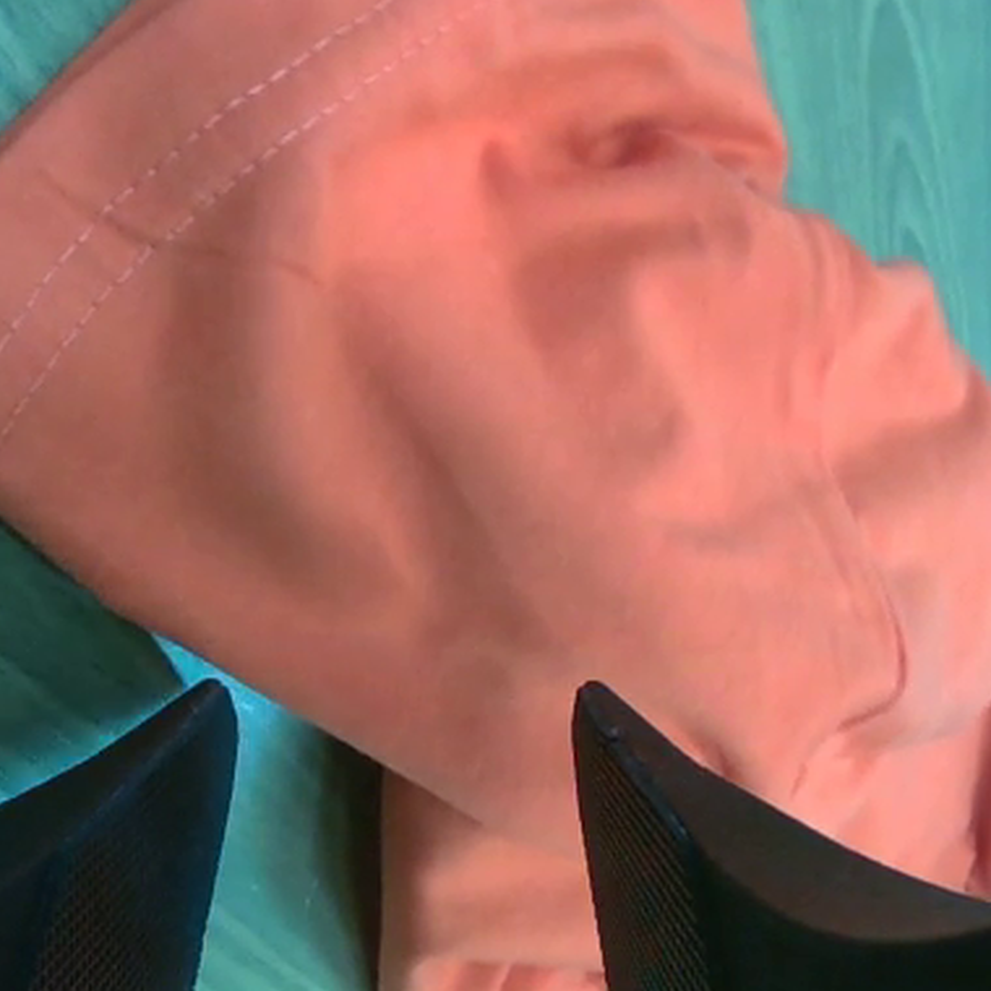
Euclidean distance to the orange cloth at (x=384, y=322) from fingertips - 5.6 centimetres
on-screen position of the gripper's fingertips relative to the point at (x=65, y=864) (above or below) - above
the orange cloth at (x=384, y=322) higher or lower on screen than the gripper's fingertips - higher
